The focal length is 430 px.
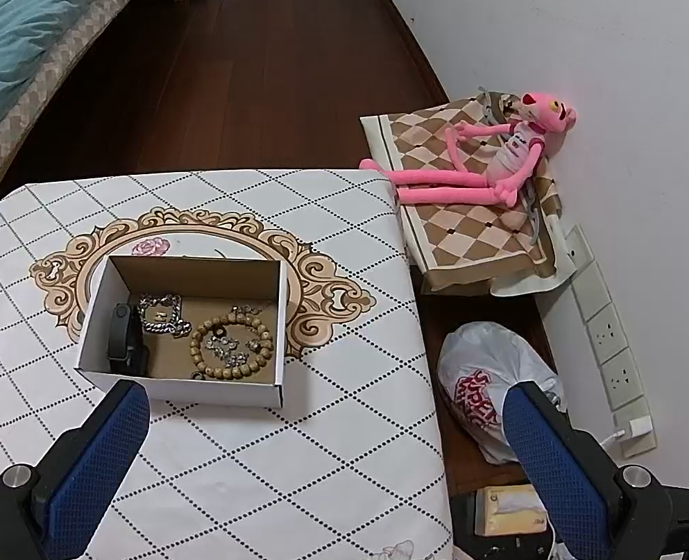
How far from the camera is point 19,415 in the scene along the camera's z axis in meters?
0.34

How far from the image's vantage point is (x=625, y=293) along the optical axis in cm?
61.9

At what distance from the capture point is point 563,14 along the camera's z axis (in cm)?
65.5

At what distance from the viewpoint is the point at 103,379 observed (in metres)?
0.32

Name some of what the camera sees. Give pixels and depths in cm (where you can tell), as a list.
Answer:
- pink plush toy [495, 157]: 83.7 cm
- silver chain [162, 314]
- small open cardboard box [276, 318]
- wooden bead bracelet [232, 341]
- white diamond-pattern cloth [258, 484]: 34.5 cm
- white plastic bag [488, 386]: 69.2 cm

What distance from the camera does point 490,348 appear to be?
2.622 ft

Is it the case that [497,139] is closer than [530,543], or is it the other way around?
[530,543]

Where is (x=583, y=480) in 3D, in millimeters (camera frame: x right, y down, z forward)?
(49, 41, 71)

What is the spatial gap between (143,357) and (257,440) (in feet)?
0.45

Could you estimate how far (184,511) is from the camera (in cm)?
32.2

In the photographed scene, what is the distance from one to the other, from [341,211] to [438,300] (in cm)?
50.0

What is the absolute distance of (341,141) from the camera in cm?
126.9

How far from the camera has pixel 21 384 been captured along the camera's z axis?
35.4 centimetres

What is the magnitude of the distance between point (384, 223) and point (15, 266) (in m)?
0.48

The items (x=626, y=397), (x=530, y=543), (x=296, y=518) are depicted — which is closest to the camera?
(x=296, y=518)

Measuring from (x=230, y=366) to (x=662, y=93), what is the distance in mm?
701

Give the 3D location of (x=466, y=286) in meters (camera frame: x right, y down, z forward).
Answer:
(0.234, 0.014, 0.800)

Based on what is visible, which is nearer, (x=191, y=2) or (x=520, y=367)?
(x=520, y=367)
